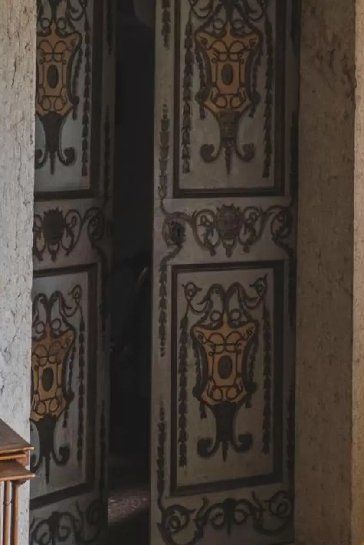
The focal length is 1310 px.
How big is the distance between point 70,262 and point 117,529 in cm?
119

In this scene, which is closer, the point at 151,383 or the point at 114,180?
the point at 151,383

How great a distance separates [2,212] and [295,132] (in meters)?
1.37

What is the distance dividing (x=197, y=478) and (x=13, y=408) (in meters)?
1.05

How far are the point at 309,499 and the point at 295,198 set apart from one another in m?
1.12

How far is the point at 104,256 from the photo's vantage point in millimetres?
4806

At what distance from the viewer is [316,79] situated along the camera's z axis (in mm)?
4674

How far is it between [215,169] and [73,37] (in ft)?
2.22

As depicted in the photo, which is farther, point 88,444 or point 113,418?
point 113,418

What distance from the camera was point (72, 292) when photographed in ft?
15.3

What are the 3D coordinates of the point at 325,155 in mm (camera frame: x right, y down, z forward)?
(509, -414, 4633)

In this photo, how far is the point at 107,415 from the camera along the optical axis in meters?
4.87

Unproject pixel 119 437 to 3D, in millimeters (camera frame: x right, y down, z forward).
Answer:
(-302, 794, 6309)

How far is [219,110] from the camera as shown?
185 inches

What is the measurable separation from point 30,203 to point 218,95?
1.03m

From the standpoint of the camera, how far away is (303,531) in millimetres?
4873

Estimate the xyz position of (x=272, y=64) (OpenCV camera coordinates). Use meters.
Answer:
(0.33, -0.76, 4.79)

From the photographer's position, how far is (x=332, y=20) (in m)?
4.56

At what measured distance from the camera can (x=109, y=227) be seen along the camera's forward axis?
15.8ft

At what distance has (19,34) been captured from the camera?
3.90 metres

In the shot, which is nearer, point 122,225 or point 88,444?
point 88,444
